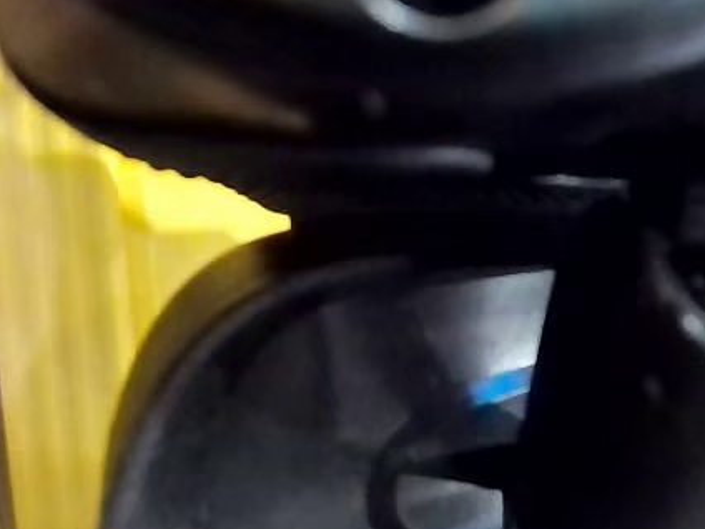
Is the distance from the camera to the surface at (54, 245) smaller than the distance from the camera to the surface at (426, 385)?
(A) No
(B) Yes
A
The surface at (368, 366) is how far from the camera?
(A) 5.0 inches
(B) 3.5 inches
B
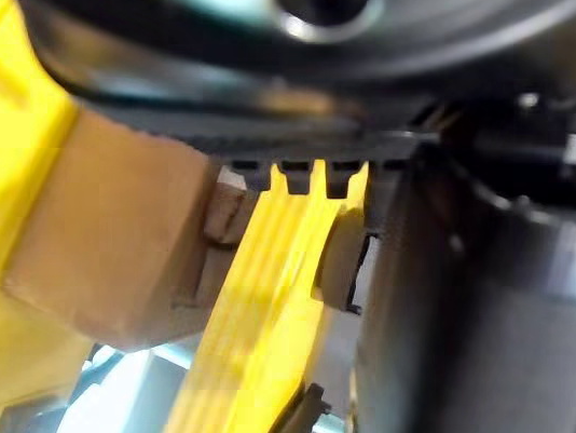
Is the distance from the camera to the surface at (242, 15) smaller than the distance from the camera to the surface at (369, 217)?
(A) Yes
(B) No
A
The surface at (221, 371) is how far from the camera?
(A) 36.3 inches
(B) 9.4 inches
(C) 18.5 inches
B
